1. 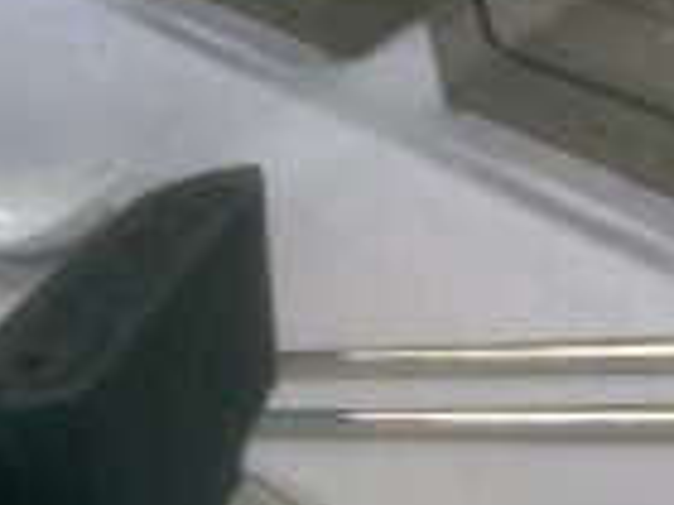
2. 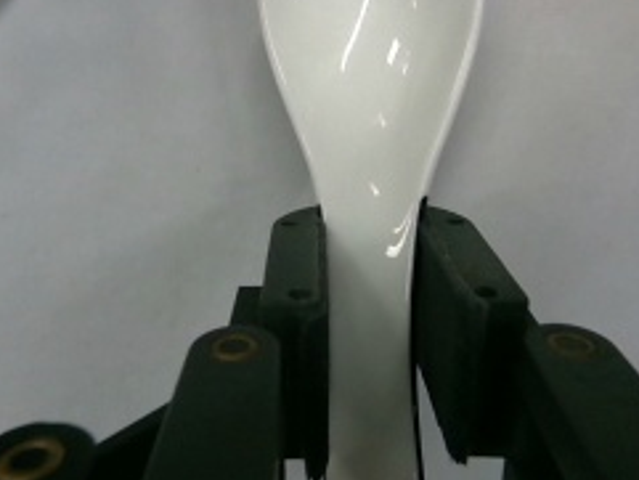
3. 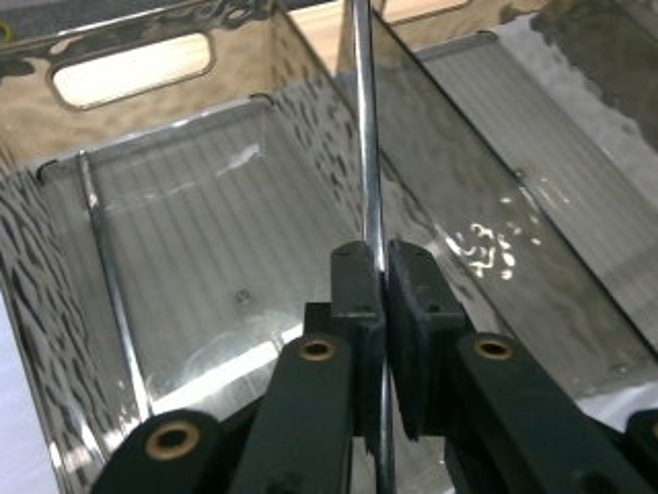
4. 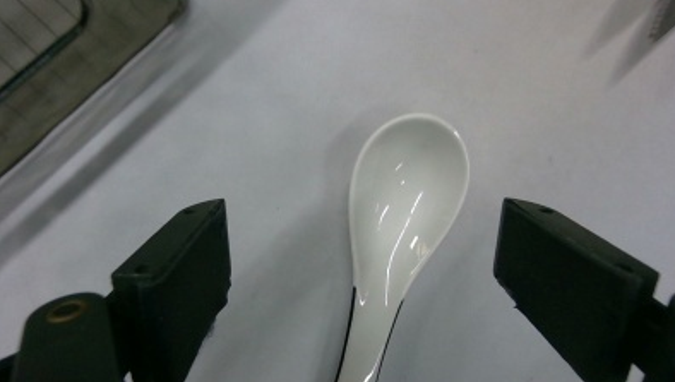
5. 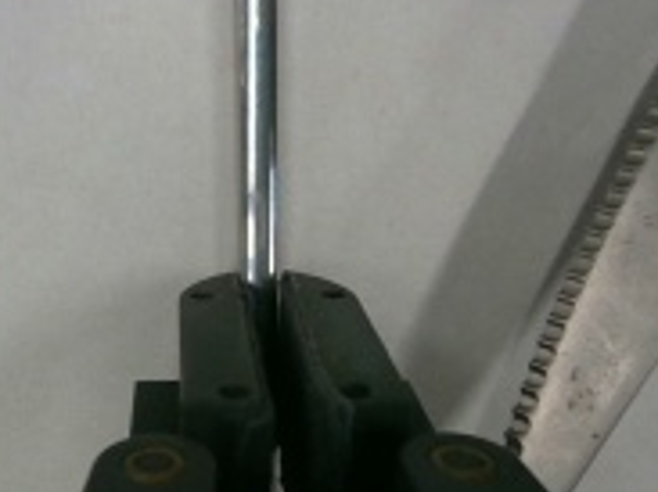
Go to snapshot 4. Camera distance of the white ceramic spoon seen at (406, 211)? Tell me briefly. About 0.146 metres from the camera.
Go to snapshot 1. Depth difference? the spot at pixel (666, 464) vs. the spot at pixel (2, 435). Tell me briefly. Approximately 0.154 metres.
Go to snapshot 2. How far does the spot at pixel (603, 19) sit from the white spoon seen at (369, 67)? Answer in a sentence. They're about 0.077 metres apart.
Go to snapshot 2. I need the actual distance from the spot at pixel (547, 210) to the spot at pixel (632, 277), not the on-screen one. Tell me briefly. Just about 0.025 metres.
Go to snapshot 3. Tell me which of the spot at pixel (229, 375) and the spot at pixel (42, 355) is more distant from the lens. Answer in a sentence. I'd go with the spot at pixel (229, 375).
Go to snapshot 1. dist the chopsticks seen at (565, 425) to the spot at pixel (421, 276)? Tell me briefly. Approximately 0.067 metres.
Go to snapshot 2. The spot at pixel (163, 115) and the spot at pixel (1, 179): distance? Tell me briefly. About 0.039 metres apart.
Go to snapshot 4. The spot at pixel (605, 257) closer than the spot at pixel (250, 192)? yes
